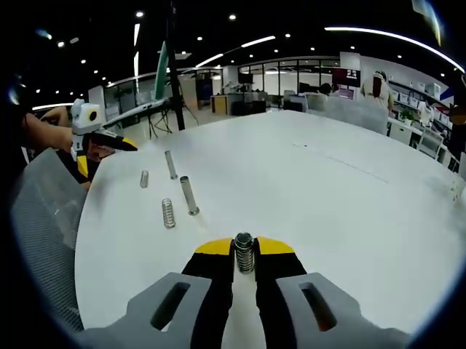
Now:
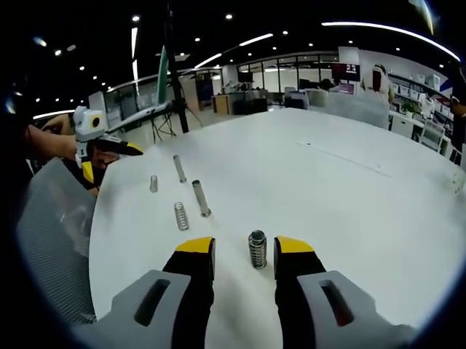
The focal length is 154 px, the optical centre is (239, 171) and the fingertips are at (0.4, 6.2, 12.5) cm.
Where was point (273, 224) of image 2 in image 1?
[263, 225]
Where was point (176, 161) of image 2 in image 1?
[168, 157]
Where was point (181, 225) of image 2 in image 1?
[167, 223]
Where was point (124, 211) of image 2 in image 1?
[114, 206]
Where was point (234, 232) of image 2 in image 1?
[223, 231]
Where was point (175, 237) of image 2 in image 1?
[162, 235]
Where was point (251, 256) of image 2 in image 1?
[237, 259]
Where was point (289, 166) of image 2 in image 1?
[284, 167]
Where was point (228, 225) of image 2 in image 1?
[216, 224]
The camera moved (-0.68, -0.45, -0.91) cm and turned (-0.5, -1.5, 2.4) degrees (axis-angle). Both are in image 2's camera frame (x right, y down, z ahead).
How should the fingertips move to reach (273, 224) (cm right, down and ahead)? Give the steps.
Same point in image 1: (263, 225)
Lens distortion: small
With the camera's turn undone = (263, 225) rotated by (0.5, 1.5, -2.4) degrees = (269, 223)
Parallax in x = 269 - 273 = -4 px, too small to triangulate
Depth ≈ 19.7 cm
Right of the camera ≈ 4.6 cm
Down from the camera ≈ 7.2 cm
Offset = (right, down, depth) - fingertips = (4.6, 7.2, 19.7) - (0.4, 6.2, 12.5) = (4.2, 1.0, 7.2) cm
If I closed now, would that point be between the fingertips? no
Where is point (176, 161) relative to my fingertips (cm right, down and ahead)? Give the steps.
Same point in image 1: (168, 157)
Lens distortion: small
With the camera's turn undone = (168, 157) rotated by (0.5, 1.5, -2.4) degrees = (172, 159)
Parallax in x = 172 - 176 = -4 px, too small to triangulate
Depth ≈ 28.3 cm
Right of the camera ≈ -12.2 cm
Down from the camera ≈ -1.9 cm
Offset = (right, down, depth) - fingertips = (-12.2, -1.9, 28.3) - (0.4, 6.2, 12.5) = (-12.6, -8.1, 15.8) cm
If I closed now, would that point be between the fingertips? no
